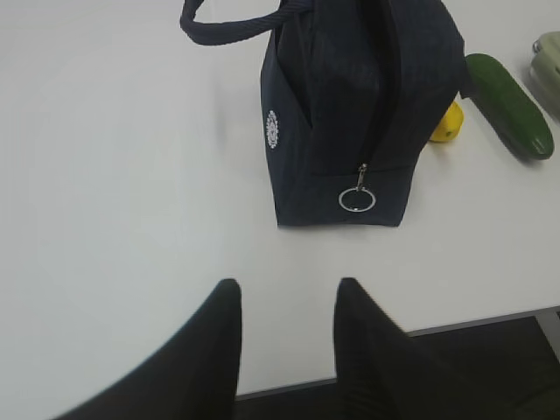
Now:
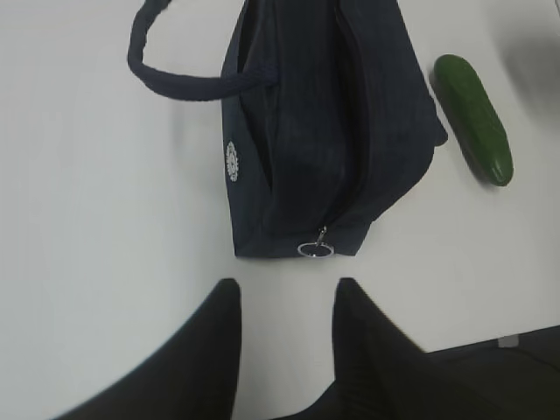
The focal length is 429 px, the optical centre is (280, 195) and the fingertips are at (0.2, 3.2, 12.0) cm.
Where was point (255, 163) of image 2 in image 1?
[294, 109]
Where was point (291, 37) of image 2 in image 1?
out of view
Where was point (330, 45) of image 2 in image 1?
out of view
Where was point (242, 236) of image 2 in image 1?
[283, 196]
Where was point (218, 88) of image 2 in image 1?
[256, 26]
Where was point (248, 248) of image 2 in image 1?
[289, 206]
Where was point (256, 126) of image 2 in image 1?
[293, 74]
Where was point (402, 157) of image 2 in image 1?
[434, 70]
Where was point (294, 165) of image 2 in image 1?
[330, 80]
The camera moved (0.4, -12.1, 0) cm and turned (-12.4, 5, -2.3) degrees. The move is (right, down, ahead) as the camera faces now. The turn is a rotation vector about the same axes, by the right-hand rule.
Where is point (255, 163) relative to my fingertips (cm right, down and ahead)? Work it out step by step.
Same point in image 1: (294, 109)
Lens distortion: small
Corrected for the turn = (294, 109) rotated by (12.4, -5, 2.3) degrees = (262, 6)
Disparity in y = 6 - 163 = -157 px
Pixels from centre = 6 - 195 = -189 px
Depth = (focal length · move down - pixels from centre · move ahead) / disparity = (429 · (-12.1) - (-189) · 0) / (-157) = (-5190.9 - 0) / (-157) = -5190.9 / (-157) = 33.1 cm
Right of the camera = (x - centre x) · depth / focal length = (255 - 280) · 33.1 / 429 = -1.9 cm
Down from the camera = (y - centre y) · depth / focal length = (163 - 195) · 33.1 / 429 = -2.5 cm
Offset = (right, down, depth) - fingertips = (-1.9, -2.5, 33.1) - (0.2, 3.2, 12.0) = (-2.1, -5.7, 21.1) cm
If I closed now, would that point be between the fingertips? no
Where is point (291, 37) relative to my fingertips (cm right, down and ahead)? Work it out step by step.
Same point in image 1: out of view, so can't triangulate
Depth by eye ≈ 27.2 cm
Right of the camera = (x - centre x) · depth / focal length = (291 - 280) · 27.2 / 429 = 0.7 cm
Down from the camera = (y - centre y) · depth / focal length = (37 - 195) · 27.2 / 429 = -10.0 cm
Offset = (right, down, depth) - fingertips = (0.7, -10.0, 27.2) - (0.2, 3.2, 12.0) = (0.5, -13.2, 15.2) cm
If I closed now, would that point be between the fingertips? no
